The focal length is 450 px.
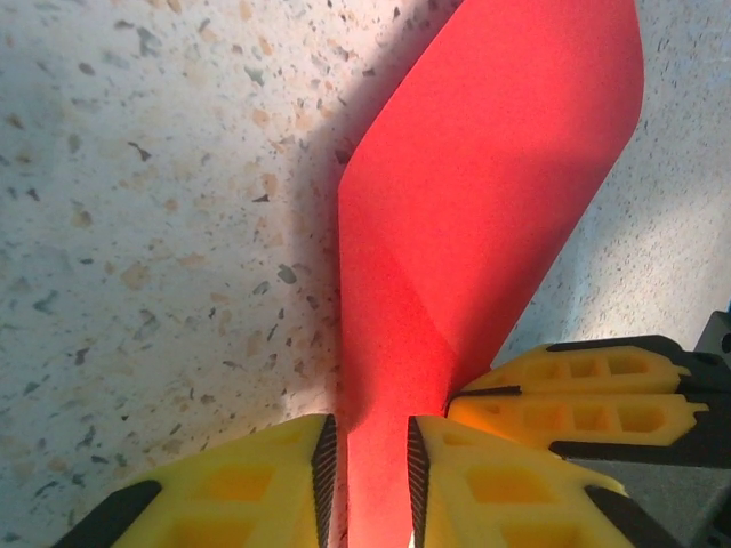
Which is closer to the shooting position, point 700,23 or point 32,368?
point 32,368

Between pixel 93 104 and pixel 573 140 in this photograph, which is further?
pixel 573 140

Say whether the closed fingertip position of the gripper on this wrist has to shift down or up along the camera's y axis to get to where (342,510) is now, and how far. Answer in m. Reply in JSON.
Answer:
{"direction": "down", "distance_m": 0.030}

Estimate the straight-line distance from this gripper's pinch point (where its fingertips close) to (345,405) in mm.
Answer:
17

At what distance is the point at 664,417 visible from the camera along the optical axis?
11.0 cm

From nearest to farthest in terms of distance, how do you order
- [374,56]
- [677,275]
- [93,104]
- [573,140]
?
[93,104]
[374,56]
[573,140]
[677,275]

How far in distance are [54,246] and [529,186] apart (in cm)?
11.8

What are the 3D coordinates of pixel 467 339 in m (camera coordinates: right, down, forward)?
(0.031, 0.020, 0.136)

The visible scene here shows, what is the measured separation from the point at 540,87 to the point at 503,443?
9.7cm

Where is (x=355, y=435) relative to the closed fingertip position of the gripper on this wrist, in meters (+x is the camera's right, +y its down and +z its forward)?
(-0.004, 0.006, 0.018)

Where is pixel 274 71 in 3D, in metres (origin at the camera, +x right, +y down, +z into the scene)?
(-0.016, -0.035, 0.076)

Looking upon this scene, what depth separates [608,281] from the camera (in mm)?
215

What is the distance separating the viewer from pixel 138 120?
0.212ft

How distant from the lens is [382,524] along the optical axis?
12.9 cm

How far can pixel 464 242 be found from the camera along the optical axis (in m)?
0.12

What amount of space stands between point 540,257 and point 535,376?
39mm

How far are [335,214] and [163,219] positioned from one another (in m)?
0.04

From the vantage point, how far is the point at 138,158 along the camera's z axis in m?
0.07

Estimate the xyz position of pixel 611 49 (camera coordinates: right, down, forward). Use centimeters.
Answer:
(7.6, -6.9, 13.6)

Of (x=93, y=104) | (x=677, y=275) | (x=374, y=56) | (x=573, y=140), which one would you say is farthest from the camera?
(x=677, y=275)

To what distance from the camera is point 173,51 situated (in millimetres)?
65

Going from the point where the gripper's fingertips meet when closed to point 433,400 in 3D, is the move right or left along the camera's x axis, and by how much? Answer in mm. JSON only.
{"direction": "right", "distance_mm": 19}

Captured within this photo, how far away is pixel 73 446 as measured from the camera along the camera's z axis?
7.0 centimetres

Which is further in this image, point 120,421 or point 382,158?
point 382,158

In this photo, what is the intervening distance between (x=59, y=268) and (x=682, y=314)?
40.9 centimetres

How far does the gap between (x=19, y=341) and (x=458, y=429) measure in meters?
0.07

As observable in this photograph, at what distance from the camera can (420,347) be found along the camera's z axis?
0.396 feet
